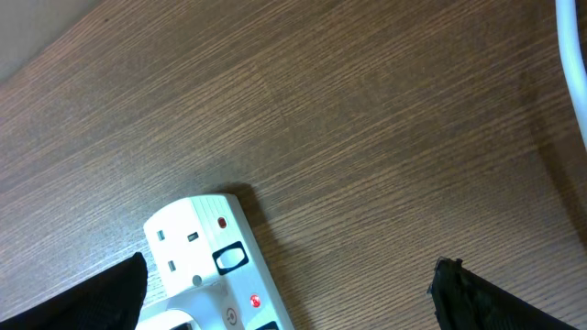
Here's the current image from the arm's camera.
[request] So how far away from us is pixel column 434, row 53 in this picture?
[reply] Approximately 0.189 meters
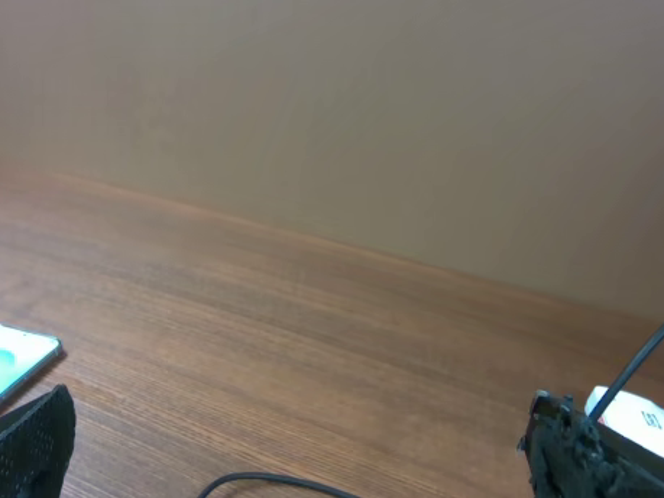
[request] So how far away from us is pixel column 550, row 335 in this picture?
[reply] Approximately 0.512 meters
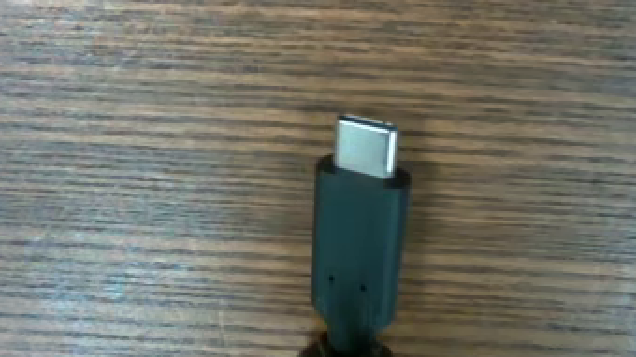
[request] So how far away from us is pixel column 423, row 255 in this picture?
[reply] Approximately 0.089 meters
